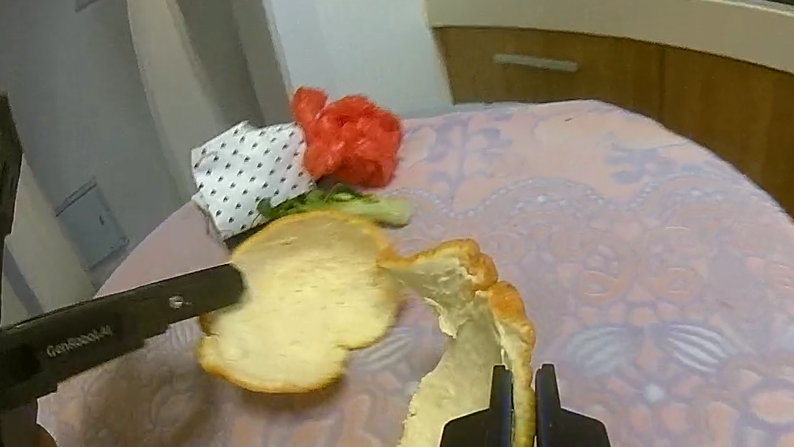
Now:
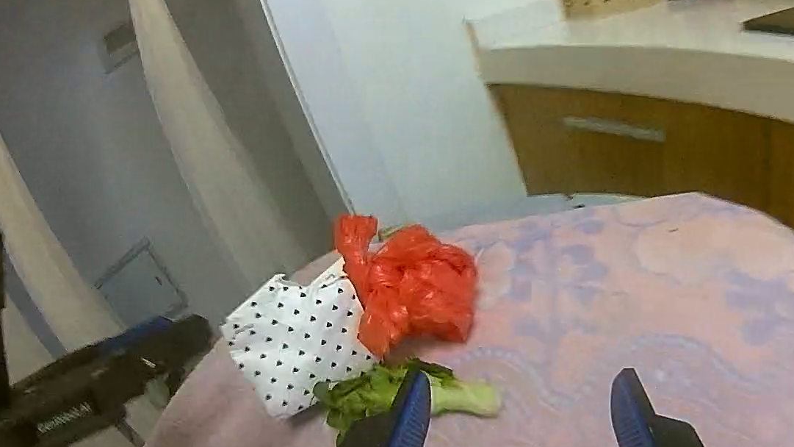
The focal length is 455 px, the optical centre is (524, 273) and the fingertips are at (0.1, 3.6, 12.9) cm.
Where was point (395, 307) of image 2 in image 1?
[334, 144]
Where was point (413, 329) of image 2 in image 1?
[346, 165]
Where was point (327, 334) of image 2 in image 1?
[276, 166]
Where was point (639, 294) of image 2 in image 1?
[533, 156]
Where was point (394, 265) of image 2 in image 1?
[337, 117]
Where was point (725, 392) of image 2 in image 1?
[594, 210]
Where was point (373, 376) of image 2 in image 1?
[308, 196]
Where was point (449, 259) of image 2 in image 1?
[381, 118]
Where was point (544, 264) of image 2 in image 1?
[459, 140]
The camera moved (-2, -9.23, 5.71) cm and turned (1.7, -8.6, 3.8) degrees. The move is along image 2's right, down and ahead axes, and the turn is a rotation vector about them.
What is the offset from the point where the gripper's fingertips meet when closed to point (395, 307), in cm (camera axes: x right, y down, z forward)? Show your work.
Match in image 1: (334, 144)
Lens distortion: too large to triangulate
Depth ≈ 24.7 cm
Right of the camera ≈ -7.2 cm
Down from the camera ≈ 1.9 cm
From the fingertips = (right, down, depth) - fingertips = (-7.2, 1.9, 24.7) - (0.1, 3.6, 12.9) = (-7.3, -1.7, 11.8) cm
Between the fingers? no
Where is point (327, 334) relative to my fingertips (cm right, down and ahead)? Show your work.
Match in image 1: (276, 166)
Lens distortion: too large to triangulate
Depth ≈ 25.0 cm
Right of the camera ≈ -11.6 cm
Down from the camera ≈ 3.6 cm
From the fingertips = (right, down, depth) - fingertips = (-11.6, 3.6, 25.0) - (0.1, 3.6, 12.9) = (-11.7, 0.0, 12.1) cm
Between the fingers? no
